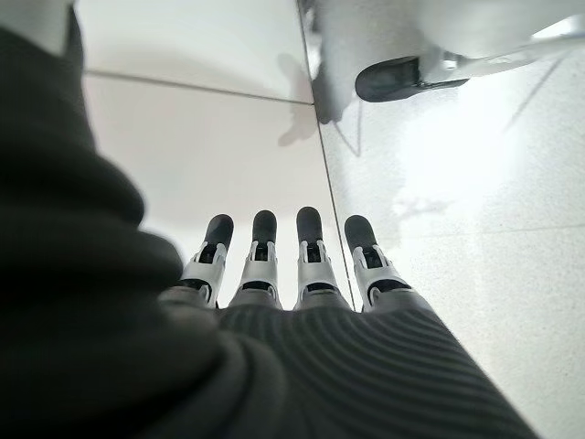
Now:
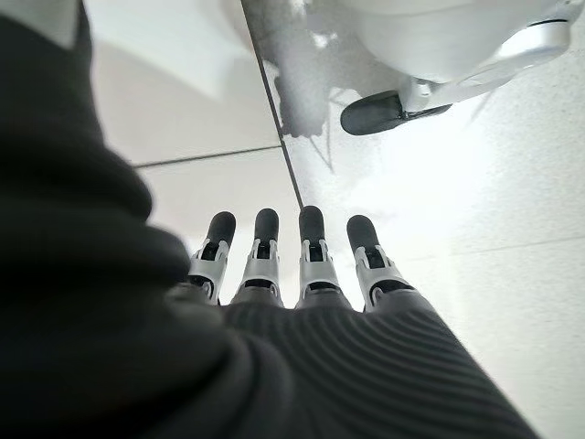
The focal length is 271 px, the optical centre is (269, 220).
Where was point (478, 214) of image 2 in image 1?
[516, 191]
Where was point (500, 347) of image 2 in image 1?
[519, 331]
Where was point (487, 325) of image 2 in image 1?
[509, 307]
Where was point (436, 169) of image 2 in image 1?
[477, 140]
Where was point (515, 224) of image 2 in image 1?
[553, 204]
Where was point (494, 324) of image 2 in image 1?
[517, 306]
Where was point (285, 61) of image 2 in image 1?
[325, 15]
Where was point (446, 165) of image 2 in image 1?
[488, 137]
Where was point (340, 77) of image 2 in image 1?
[383, 34]
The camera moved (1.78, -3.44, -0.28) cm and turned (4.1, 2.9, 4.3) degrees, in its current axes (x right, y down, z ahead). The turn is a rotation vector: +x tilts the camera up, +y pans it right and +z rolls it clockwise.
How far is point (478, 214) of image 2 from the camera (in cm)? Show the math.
Match in image 1: (516, 191)
Lens distortion: small
Corrected for the turn = (516, 191) rotated by (-4.1, -2.9, -4.3) degrees = (488, 194)
Disparity in y = 194 - 214 = -20 px
Pixels from centre = 194 - 220 = -26 px
Depth = (focal length * move down - pixels from centre * move ahead) / disparity = (271 * (-3.44) - (-26) * (-0.28)) / (-20) = (-932.24 - 7.28) / (-20) = -939.52 / (-20) = 47.0 cm
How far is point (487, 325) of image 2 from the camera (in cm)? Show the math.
Match in image 1: (509, 307)
Lens distortion: small
Corrected for the turn = (509, 307) rotated by (-4.1, -2.9, -4.3) degrees = (497, 307)
Disparity in y = 307 - 325 = -18 px
Pixels from centre = 307 - 220 = 87 px
Depth = (focal length * move down - pixels from centre * move ahead) / disparity = (271 * (-3.44) - 87 * (-0.28)) / (-18) = (-932.24 - (-24.36)) / (-18) = -907.88 / (-18) = 50.4 cm
